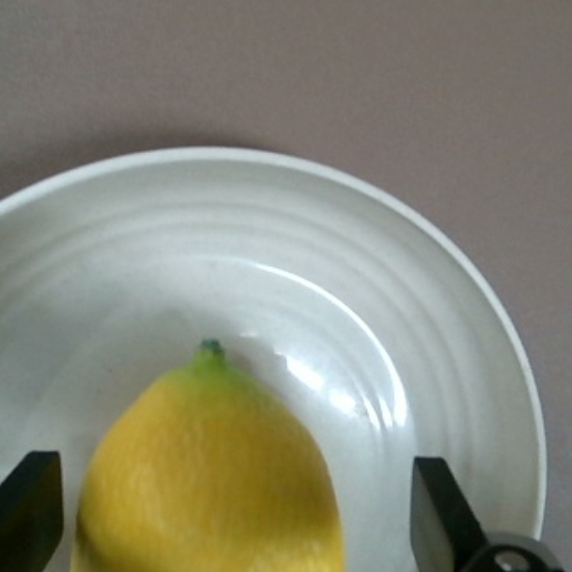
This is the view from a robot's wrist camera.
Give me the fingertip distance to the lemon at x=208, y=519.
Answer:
3.4 centimeters
